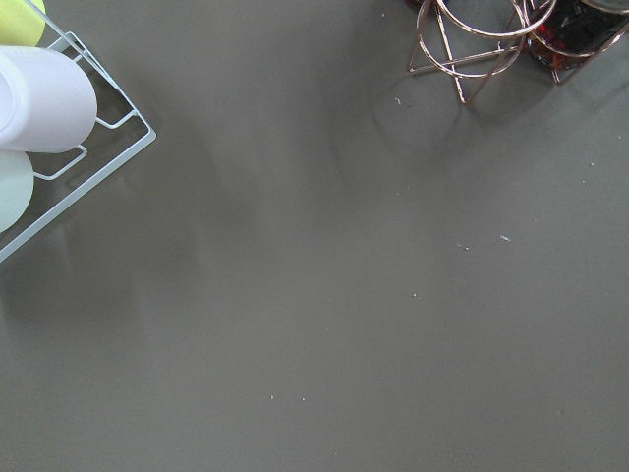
I'm wondering how far the spot at 8,416 is from the spot at 441,110.
(a) 103.8 centimeters
(b) 31.8 centimeters
(c) 70.0 centimeters
(d) 47.2 centimeters
Answer:
(d)
How far from the camera would you say the spot at 441,110 is?
(a) 42.0 centimeters
(b) 9.5 centimeters
(c) 20.0 centimeters
Answer:
(a)
How far away does the spot at 362,315 sit from the point where this was shot?
(a) 72.6 centimeters
(b) 39.8 centimeters
(c) 132.3 centimeters
Answer:
(b)
Looking at this photo, what's the depth of the spot at 282,88?
(a) 42.7 centimeters
(b) 10.1 centimeters
(c) 20.8 centimeters
Answer:
(a)
How far from the camera would you say the spot at 435,442 is?
(a) 62.0 centimeters
(b) 38.3 centimeters
(c) 100.4 centimeters
Answer:
(b)
What is the depth value of the spot at 8,416?
(a) 39.7 centimeters
(b) 84.6 centimeters
(c) 180.4 centimeters
Answer:
(a)
